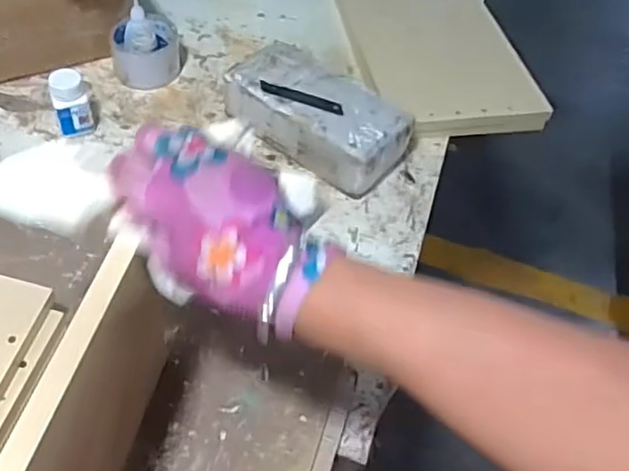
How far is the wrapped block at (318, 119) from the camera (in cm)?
71.0
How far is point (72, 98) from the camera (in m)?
0.685
